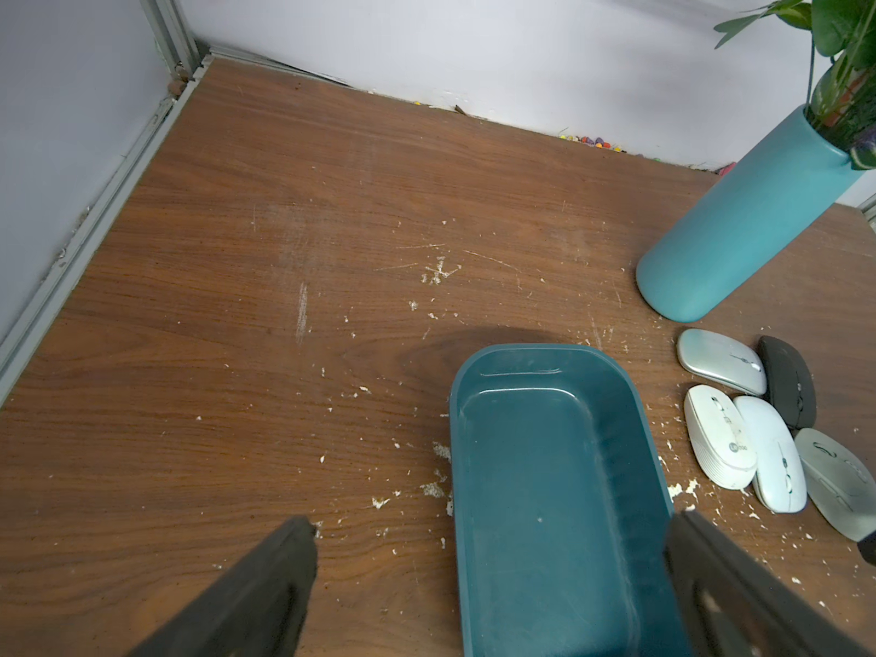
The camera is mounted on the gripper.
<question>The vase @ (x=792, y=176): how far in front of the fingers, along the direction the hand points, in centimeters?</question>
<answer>About 25.2 cm.</answer>
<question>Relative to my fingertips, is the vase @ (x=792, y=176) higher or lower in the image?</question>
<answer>Higher.</answer>
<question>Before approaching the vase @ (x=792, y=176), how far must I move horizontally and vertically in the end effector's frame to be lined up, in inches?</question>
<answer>9.8 in to the right, 2.1 in up.</answer>
